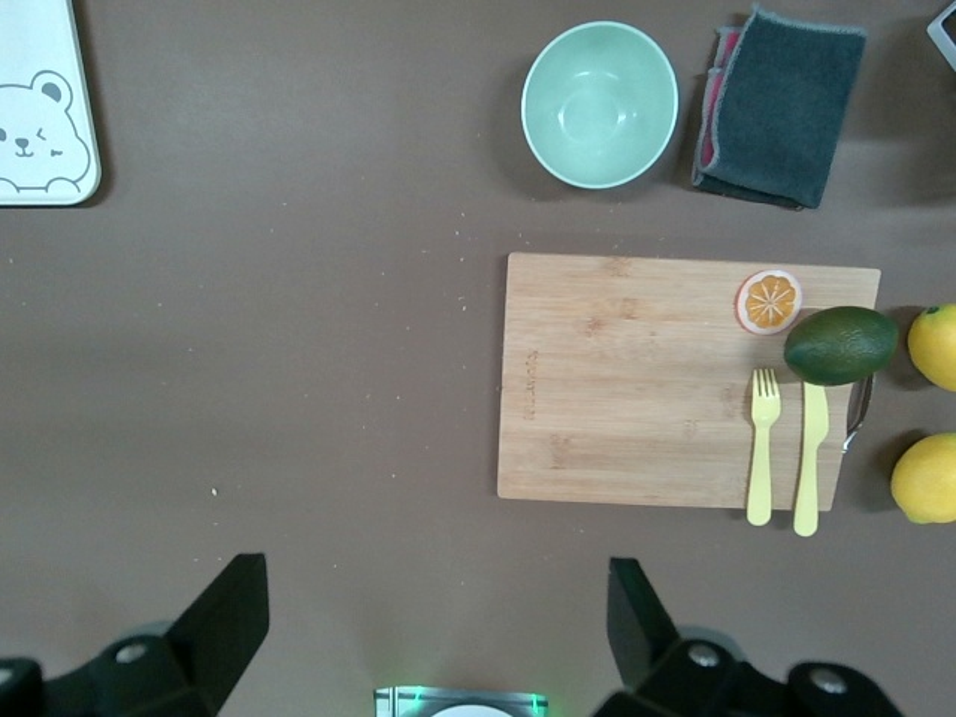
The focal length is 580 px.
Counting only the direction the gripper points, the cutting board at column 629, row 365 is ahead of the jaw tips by 36.9 centimeters.
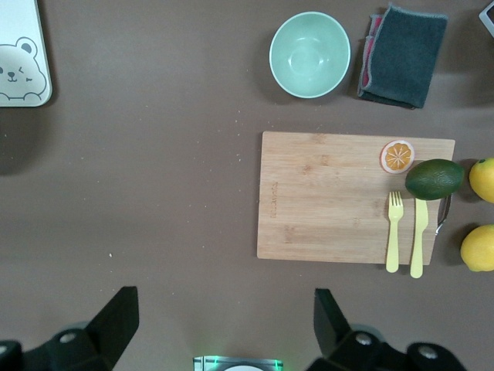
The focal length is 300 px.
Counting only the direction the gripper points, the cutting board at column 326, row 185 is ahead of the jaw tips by 36.7 centimeters.
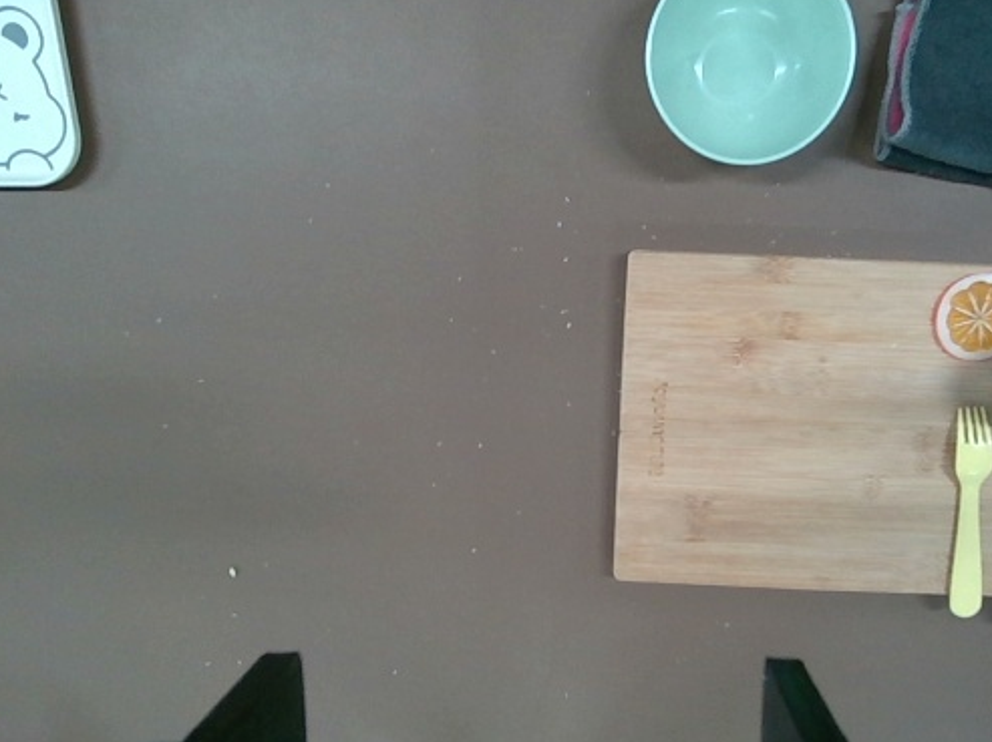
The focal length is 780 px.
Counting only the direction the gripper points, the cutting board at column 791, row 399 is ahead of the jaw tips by 37.0 centimeters.
